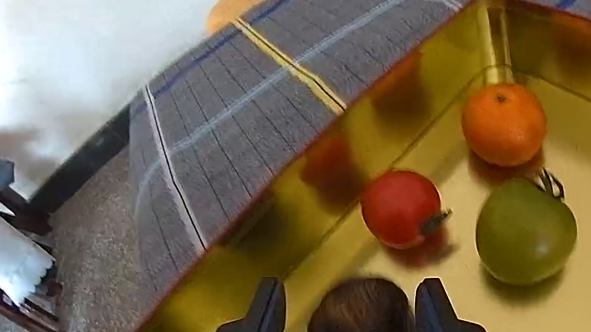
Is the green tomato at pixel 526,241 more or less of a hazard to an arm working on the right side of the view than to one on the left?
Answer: More.
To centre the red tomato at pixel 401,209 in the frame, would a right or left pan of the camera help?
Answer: Right.
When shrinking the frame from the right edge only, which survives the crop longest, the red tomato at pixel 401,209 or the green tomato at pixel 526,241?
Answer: The red tomato.
